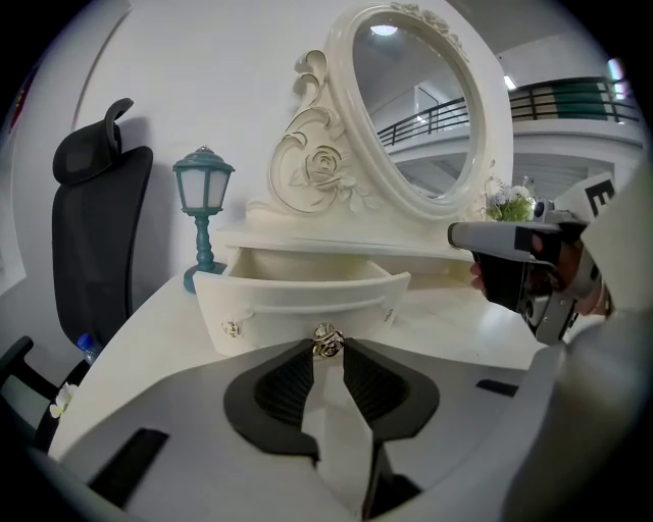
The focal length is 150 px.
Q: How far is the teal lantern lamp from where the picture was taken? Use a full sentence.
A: The image puts the teal lantern lamp at a depth of 6.4 inches.
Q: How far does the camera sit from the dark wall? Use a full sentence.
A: This image doesn't seem to have a dark wall in it.
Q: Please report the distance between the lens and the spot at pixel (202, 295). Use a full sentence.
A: The distance between the lens and the spot at pixel (202, 295) is 3.4 inches.
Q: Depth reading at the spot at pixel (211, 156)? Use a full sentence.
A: Along the camera's viewing axis, the spot at pixel (211, 156) is 5.3 inches out.
